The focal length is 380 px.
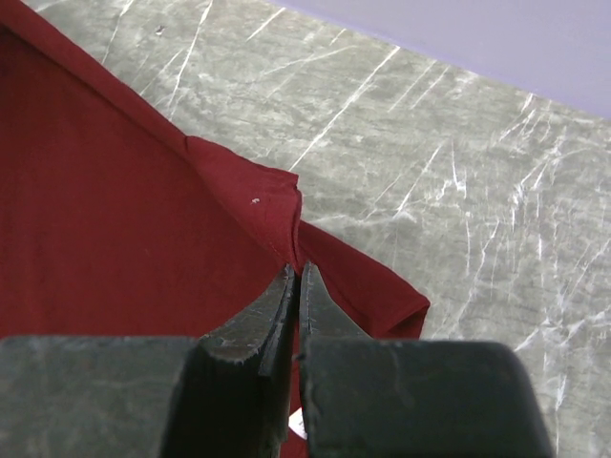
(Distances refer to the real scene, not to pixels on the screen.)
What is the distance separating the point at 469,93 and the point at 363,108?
0.12 m

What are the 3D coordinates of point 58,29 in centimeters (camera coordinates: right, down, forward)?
(-31.2, -24.3, 45.6)

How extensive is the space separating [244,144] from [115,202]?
0.488 feet

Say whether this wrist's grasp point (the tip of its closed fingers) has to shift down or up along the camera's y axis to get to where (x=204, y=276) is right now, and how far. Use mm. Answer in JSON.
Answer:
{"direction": "down", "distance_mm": 30}

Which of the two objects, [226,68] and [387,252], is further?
[226,68]

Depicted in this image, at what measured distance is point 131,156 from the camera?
0.40 metres

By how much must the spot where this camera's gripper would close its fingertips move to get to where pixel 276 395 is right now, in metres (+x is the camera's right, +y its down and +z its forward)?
(-0.001, 0.012, -0.082)

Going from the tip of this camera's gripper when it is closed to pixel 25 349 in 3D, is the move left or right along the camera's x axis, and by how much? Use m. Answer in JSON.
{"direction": "left", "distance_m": 0.021}

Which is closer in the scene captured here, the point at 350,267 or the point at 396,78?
the point at 350,267

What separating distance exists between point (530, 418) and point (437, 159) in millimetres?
401

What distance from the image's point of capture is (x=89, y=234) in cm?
38.2

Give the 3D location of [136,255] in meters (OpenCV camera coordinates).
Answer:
(-0.177, 0.028, 0.375)

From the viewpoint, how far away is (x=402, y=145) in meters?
0.41

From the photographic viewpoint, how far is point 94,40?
1.478 feet

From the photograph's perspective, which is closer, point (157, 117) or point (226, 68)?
point (157, 117)

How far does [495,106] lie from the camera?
16.53 inches

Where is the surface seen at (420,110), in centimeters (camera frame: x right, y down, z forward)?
(12.1, -13.1, 42.0)

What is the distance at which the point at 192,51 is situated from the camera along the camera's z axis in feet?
1.46

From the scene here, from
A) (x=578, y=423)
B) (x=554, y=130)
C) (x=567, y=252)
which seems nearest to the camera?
(x=578, y=423)

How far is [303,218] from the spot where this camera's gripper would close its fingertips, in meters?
0.24

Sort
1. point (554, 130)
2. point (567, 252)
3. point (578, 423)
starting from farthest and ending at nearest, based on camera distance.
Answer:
point (554, 130)
point (567, 252)
point (578, 423)

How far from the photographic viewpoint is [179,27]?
45.4 cm

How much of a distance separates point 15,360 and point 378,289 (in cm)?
33.5

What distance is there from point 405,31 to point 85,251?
16.82 inches

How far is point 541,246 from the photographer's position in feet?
1.24

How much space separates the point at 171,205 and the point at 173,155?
0.182 feet

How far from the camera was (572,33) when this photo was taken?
43.4 cm
